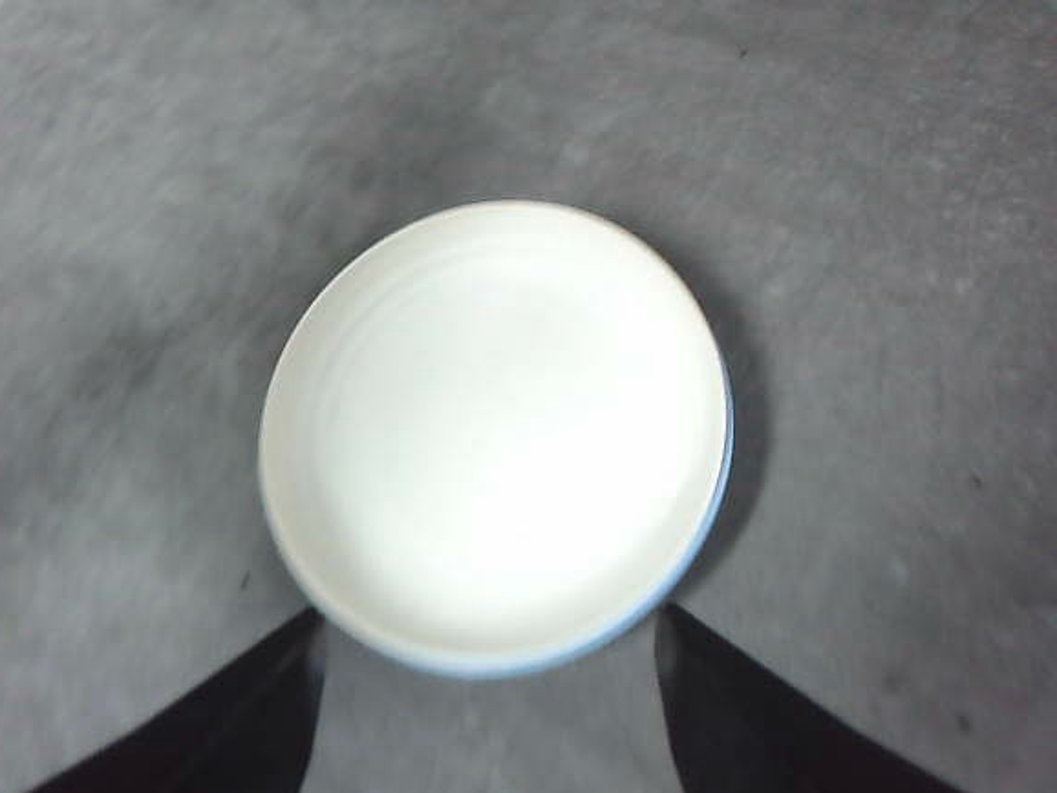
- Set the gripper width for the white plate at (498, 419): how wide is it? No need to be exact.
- 20 cm
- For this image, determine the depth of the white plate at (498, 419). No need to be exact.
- 37 cm
